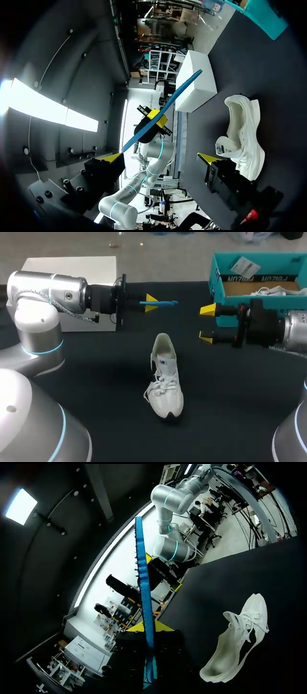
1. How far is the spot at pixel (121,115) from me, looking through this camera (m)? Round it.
4.8
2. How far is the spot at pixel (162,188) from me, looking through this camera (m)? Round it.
1.8
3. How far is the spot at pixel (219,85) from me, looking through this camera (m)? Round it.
0.4
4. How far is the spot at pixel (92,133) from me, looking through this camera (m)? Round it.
3.3
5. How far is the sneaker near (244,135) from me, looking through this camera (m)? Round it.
0.2
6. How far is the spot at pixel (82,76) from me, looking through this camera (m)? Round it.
2.2
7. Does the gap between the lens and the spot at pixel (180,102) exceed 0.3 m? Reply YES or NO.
YES
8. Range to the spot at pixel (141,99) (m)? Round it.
5.1
